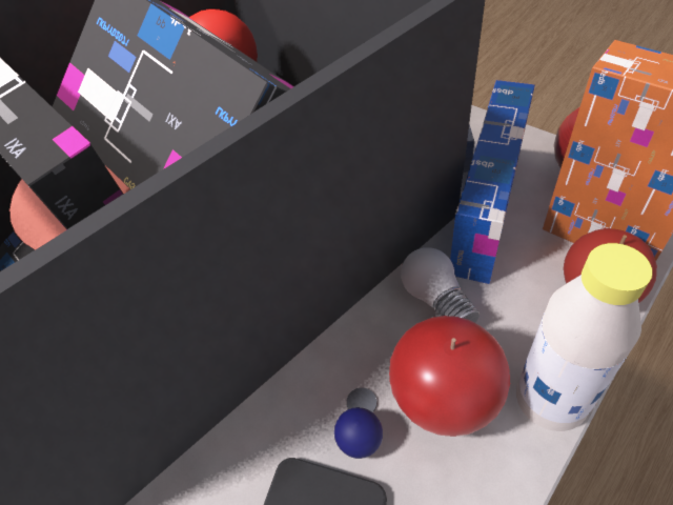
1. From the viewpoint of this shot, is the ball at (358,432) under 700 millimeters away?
Yes.
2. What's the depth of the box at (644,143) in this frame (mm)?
I'd estimate 392 millimeters.
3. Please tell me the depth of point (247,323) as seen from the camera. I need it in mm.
Roughly 372 millimeters.
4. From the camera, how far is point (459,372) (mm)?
I'd say 349 millimeters.
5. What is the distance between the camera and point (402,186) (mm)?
The depth is 421 millimeters.
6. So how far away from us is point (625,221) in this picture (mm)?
About 445 millimeters.
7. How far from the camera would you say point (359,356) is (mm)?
442 millimeters or so.
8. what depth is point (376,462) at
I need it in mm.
Around 390 millimeters.
